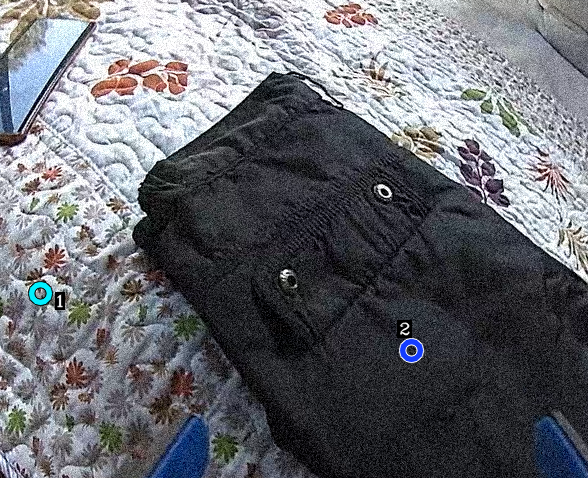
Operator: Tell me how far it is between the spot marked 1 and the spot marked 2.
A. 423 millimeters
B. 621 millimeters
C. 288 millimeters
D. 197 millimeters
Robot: D
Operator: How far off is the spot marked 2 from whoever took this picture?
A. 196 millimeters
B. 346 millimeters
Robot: A
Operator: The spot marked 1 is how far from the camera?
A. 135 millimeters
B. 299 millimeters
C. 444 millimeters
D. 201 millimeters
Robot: D
